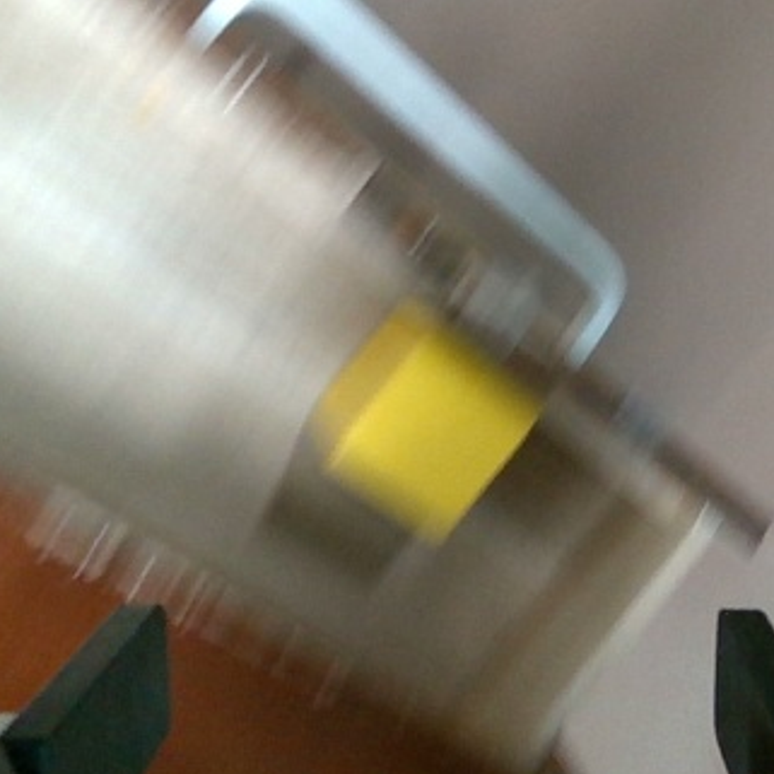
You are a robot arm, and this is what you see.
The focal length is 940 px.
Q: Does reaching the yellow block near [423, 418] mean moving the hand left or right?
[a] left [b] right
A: a
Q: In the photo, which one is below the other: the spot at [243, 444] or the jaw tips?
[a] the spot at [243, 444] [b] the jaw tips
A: b
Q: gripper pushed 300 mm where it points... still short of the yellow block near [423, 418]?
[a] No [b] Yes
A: a
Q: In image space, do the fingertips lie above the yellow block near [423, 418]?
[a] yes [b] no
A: b
